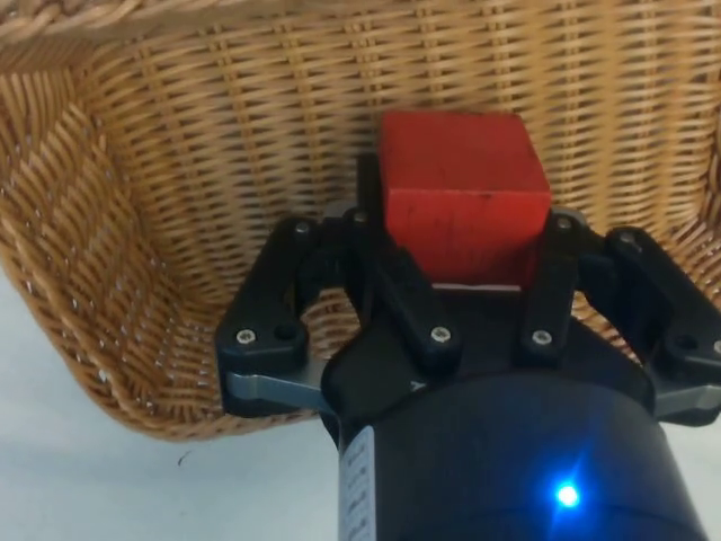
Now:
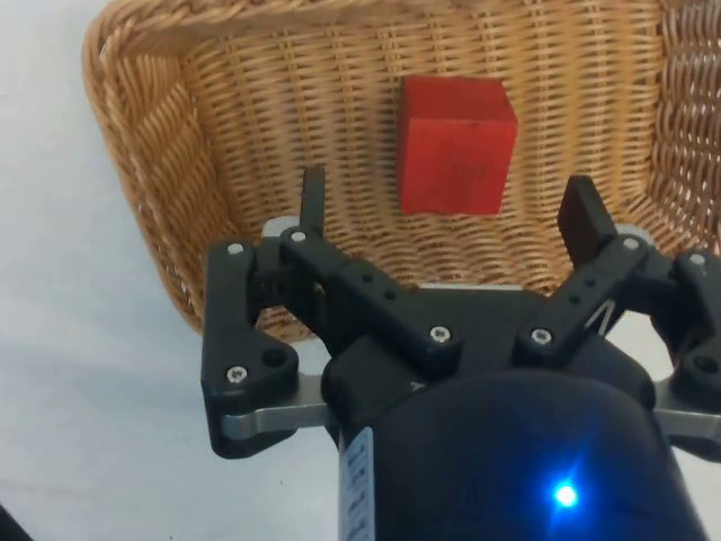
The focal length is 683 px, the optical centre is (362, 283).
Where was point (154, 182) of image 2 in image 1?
[43, 248]
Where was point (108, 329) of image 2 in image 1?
[27, 401]
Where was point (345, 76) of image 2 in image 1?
[303, 86]
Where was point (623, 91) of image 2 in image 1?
[676, 93]
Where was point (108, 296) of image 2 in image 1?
[21, 364]
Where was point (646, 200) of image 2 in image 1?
[698, 226]
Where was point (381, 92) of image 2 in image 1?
[354, 106]
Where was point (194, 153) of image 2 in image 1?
[104, 196]
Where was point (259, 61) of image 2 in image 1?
[184, 70]
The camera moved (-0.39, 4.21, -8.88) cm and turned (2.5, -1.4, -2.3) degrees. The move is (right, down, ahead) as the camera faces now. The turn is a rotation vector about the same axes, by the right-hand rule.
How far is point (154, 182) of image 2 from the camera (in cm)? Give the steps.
Match in image 1: (43, 248)
Lens distortion: small
Without the rotation = (43, 248) rotated by (-2.5, 1.4, 2.3) degrees = (65, 266)
Shift in x = 65 - 154 = -89 px
Pixels from centre = 65 - 362 = -297 px
Depth = (focal length × move right - pixels from centre × move ahead) / shift = (683 × (-0.39) - (-297) × (-8.88)) / (-89) = (-266.37 - 2637.36) / (-89) = -2903.73 / (-89) = 32.6 cm
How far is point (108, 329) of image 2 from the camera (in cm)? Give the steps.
Match in image 1: (27, 401)
Lens distortion: small
Without the rotation = (27, 401) rotated by (-2.5, 1.4, 2.3) degrees = (40, 417)
Shift in y = 417 - 329 = 88 px
Pixels from centre = 417 - 283 = 134 px
Depth = (focal length × move down - pixels from centre × move ahead) / shift = (683 × 4.21 - 134 × (-8.88)) / 88 = (2875.43 - (-1189.92)) / 88 = 4065.35 / 88 = 46.2 cm
